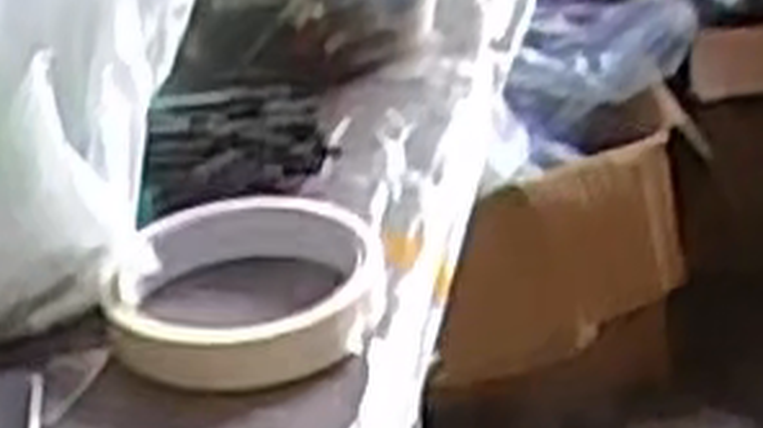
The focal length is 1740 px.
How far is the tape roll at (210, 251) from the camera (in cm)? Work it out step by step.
Edge pixels: (106, 310), (373, 308)
True size ~ 8.4 cm
Size in the image = sqrt((373 - 106)**2 + (310 - 308)**2) = 267 px
Distance from the camera = focal length * true size / size in the image = 1740 * 8.4 / 267 = 54.7 cm
